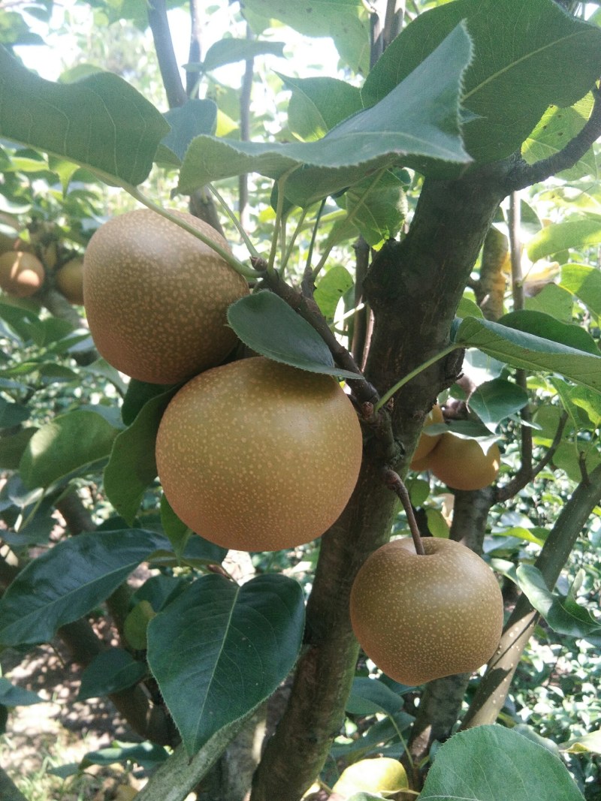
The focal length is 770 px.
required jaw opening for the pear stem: 4 millimeters.
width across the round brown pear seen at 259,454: 84 millimeters.
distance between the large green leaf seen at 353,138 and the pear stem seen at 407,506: 196 millimeters.
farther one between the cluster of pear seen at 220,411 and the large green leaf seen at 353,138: The cluster of pear.
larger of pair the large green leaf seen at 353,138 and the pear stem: The large green leaf.
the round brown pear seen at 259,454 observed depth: 302 millimeters.
